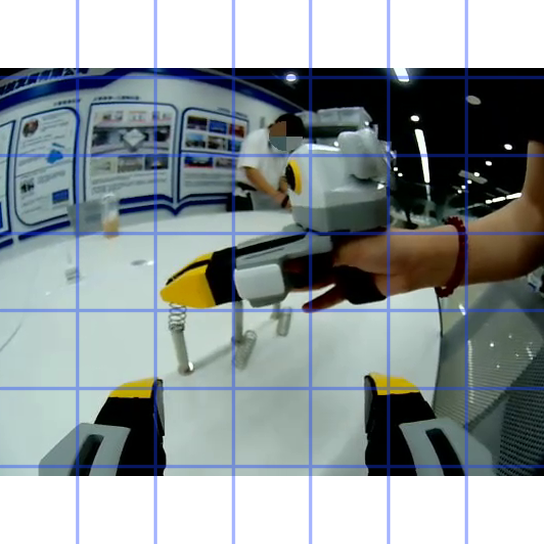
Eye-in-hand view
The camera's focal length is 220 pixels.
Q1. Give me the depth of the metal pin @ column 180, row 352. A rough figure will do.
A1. 7 inches

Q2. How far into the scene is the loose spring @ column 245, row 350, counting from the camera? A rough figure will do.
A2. 9 inches

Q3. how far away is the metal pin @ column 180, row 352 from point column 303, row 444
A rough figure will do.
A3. 5 inches

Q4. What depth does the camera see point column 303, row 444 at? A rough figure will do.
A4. 5 inches

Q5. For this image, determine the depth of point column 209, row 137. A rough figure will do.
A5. 83 inches

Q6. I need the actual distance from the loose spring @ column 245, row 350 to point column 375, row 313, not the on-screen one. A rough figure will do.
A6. 9 inches

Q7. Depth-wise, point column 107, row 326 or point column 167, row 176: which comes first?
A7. Point column 107, row 326

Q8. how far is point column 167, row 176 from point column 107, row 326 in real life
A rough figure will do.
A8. 86 inches

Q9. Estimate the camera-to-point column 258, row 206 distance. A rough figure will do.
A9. 61 inches

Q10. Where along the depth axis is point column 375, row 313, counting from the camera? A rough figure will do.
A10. 13 inches

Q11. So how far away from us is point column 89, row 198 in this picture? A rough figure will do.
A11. 54 inches

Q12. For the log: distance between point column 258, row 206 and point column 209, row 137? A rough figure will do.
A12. 54 inches

